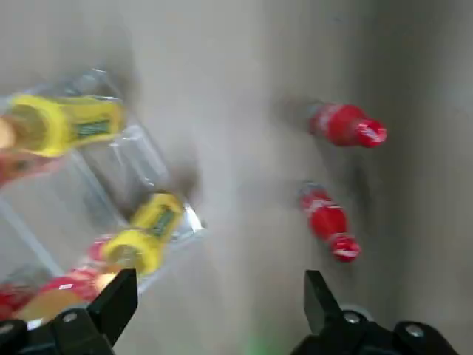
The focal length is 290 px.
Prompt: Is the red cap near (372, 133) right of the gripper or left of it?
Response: right

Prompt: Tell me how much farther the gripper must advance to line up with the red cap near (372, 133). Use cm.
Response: 15.0 cm

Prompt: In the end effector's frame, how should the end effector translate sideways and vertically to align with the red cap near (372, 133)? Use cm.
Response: right by 14.3 cm and up by 8.2 cm

